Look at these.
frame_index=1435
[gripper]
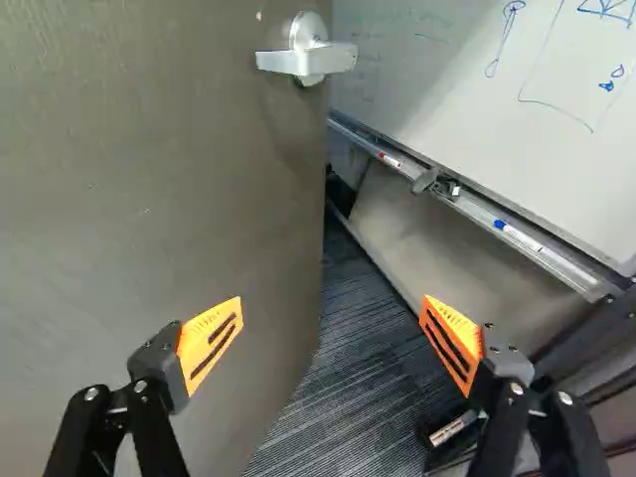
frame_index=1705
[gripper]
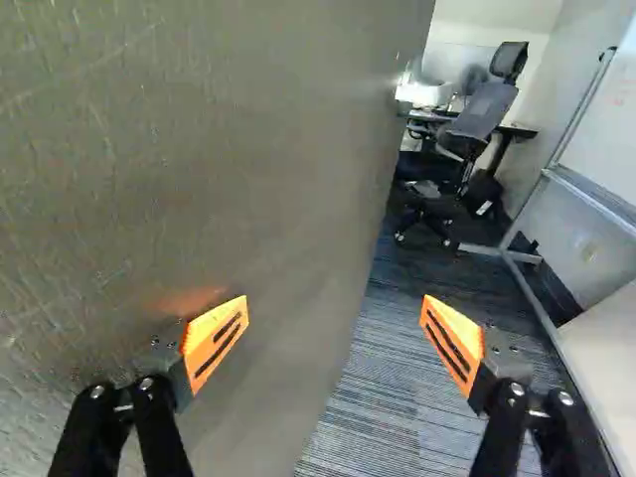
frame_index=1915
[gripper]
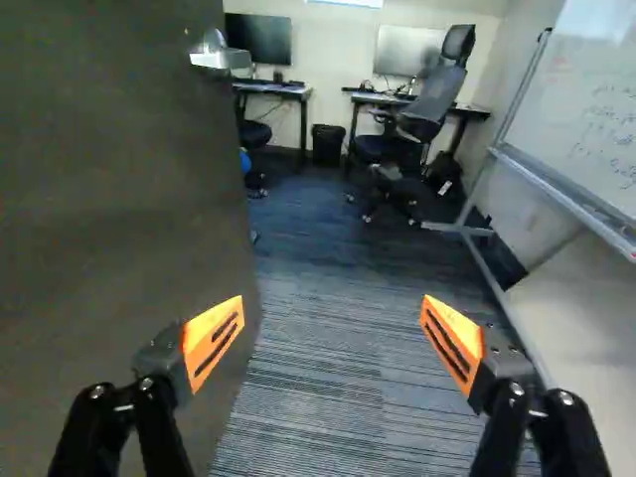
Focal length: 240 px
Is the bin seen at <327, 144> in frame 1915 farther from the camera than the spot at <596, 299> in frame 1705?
yep
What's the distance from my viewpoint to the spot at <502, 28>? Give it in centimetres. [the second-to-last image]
roughly 191.4 cm
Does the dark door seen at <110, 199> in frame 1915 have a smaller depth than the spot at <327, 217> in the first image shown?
yep
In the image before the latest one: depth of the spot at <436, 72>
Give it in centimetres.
roughly 214.0 cm
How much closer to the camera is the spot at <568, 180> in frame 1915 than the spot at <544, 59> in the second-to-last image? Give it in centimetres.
105.7 cm
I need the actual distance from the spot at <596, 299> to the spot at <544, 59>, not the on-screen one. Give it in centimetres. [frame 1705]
roughly 210.8 cm
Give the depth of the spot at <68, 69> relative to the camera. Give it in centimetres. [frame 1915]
roughly 21.0 cm
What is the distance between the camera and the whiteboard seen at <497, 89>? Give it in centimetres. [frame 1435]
roughly 57.1 cm
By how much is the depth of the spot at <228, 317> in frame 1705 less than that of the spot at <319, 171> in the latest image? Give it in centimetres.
243.9 cm
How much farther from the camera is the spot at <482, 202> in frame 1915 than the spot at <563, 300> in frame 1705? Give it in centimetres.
64.4 cm
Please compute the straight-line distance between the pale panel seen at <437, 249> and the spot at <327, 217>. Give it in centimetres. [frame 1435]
roughly 89.4 cm
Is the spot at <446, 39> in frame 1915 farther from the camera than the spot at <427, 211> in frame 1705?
nope
